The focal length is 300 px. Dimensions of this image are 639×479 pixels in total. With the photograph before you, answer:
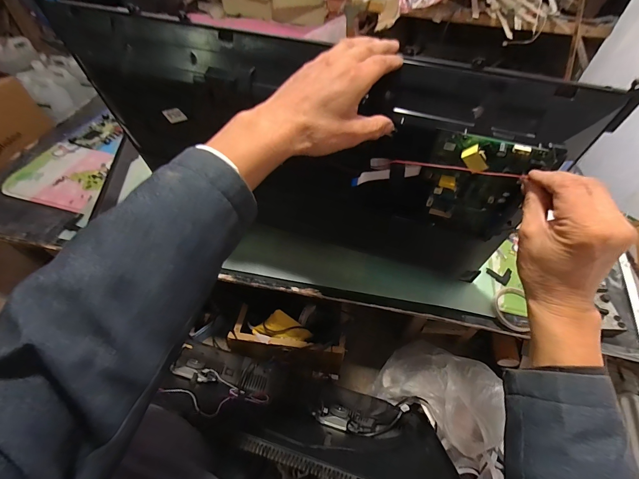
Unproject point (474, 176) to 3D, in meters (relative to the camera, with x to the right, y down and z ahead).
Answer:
(0.184, -0.075, 0.349)

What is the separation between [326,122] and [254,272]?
45.5 centimetres

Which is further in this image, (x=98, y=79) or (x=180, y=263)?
(x=98, y=79)

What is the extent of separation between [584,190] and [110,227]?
37.0cm

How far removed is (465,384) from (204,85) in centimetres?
68.9

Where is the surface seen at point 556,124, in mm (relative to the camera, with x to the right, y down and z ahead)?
(247, -120, 304)

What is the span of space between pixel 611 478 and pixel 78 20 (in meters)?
0.766

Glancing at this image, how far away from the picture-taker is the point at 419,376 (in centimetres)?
65.6

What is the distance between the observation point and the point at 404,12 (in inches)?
34.90

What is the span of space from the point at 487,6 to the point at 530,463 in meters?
1.228

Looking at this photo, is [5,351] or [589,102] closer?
[5,351]

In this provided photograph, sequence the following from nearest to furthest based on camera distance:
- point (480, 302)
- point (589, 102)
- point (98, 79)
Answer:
point (589, 102)
point (98, 79)
point (480, 302)

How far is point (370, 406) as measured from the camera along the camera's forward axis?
68.6 centimetres

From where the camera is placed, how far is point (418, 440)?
0.623m

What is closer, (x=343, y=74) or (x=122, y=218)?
(x=122, y=218)

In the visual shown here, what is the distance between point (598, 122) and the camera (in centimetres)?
29.9

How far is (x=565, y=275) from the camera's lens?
0.254 meters

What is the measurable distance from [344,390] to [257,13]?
210.2 centimetres

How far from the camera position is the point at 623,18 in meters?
0.875

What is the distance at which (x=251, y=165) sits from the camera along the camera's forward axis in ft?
0.788

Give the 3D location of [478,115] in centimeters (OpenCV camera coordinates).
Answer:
(17.5, -13.7, 32.2)

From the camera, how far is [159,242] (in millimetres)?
213

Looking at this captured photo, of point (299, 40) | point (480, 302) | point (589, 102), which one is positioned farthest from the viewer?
point (480, 302)
